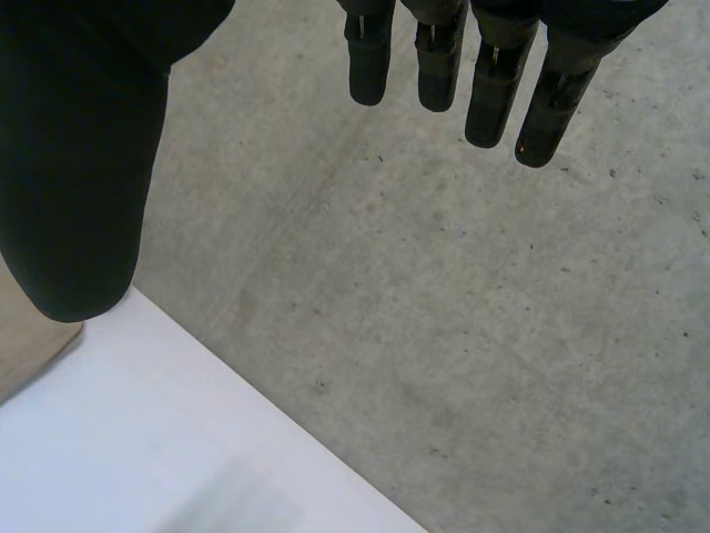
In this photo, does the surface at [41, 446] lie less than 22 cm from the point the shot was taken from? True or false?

false

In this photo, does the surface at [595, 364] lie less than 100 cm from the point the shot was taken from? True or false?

true

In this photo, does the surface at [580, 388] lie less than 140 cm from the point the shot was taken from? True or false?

true

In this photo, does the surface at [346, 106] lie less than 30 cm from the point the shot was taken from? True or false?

false

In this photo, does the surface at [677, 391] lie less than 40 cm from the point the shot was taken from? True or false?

false

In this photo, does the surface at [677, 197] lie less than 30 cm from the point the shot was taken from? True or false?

false

